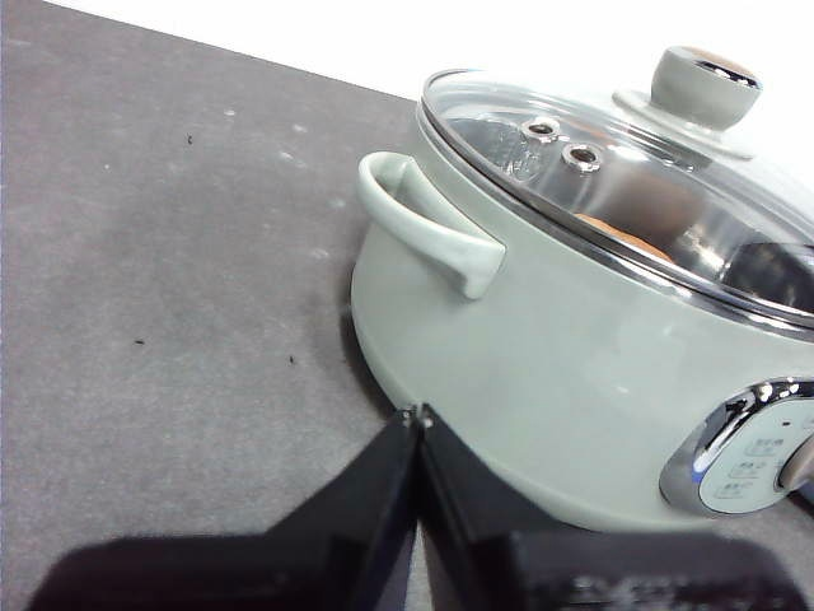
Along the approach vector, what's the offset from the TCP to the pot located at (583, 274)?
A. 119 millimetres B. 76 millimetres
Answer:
B.
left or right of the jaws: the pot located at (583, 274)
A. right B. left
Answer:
A.
